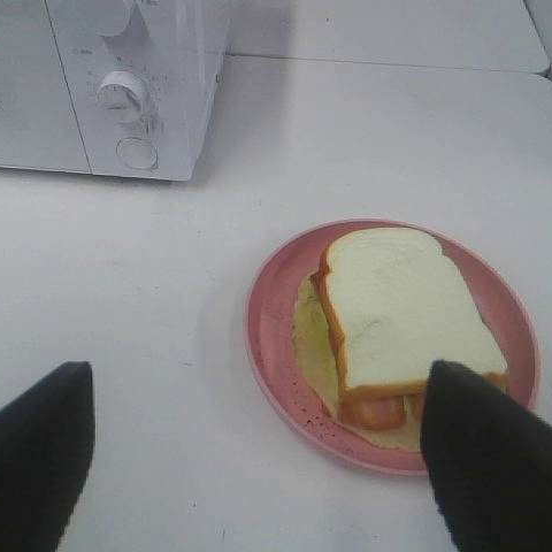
required lateral move for the pink plate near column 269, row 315 = Right
the microwave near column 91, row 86 left-right relation to gripper = Left
TCP vertical move in camera frame for the microwave = Up
the round button near column 135, row 152 lateral offset from the fingertips = Left by 4.0 inches
camera depth of the pink plate = 17.3 inches
